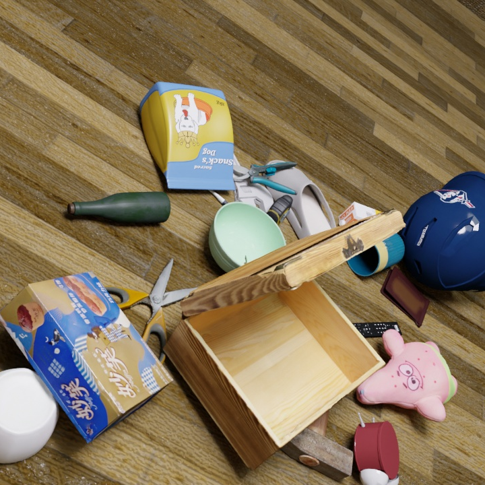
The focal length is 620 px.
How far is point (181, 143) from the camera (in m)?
1.150
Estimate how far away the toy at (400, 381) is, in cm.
115.0
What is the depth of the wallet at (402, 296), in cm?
134.1
